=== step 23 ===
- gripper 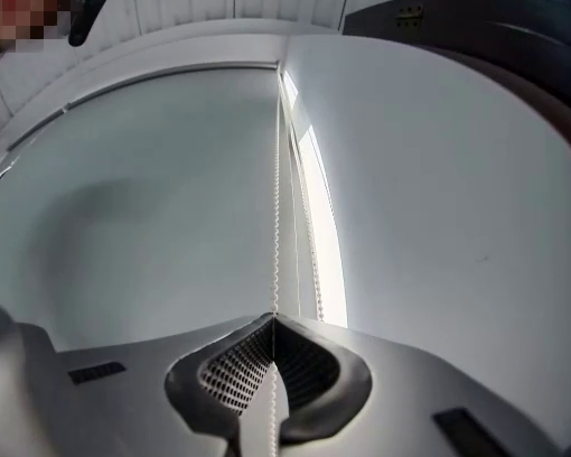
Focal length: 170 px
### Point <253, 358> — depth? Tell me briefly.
Somewhere near 8.0 cm.

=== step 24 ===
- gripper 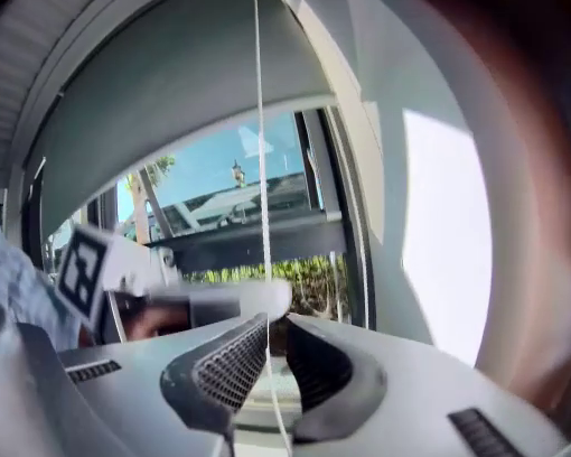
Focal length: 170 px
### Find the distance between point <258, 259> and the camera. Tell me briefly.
Around 38.3 cm.

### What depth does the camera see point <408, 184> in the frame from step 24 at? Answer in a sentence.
I'd say 17.0 cm.

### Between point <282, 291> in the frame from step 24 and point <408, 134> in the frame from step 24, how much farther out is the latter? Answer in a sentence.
It's 2.1 cm deeper.

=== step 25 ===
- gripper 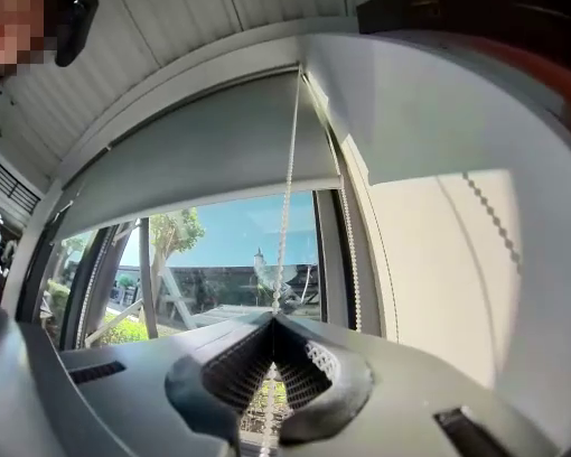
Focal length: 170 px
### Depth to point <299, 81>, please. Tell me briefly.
72.2 cm or so.

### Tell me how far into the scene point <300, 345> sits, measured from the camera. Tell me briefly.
About 7.7 cm from the camera.

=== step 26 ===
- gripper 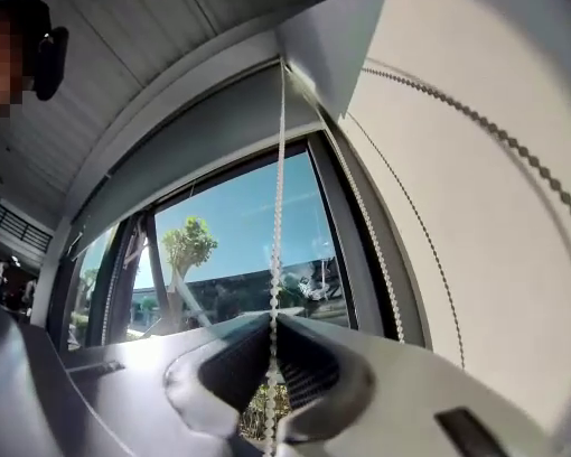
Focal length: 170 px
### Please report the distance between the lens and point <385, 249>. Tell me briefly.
Somewhere near 20.8 cm.

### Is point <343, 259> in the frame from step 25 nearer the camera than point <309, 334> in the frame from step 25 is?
No

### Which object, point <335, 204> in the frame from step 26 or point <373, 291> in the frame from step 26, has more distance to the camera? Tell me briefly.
Farther: point <335, 204> in the frame from step 26

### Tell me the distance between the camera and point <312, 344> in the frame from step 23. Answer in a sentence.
It's about 7.2 cm away.

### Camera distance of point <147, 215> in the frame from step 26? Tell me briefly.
69.7 cm from the camera.

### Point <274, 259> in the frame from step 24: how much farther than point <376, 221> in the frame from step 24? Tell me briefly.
Close to 10.4 cm.

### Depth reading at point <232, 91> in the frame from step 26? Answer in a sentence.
That's 79.9 cm.

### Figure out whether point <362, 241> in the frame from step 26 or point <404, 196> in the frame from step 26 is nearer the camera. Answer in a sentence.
Point <404, 196> in the frame from step 26 is nearer the lens.

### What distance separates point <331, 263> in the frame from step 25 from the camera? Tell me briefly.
Depth: 28.4 cm.

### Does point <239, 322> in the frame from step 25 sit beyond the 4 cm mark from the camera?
Yes

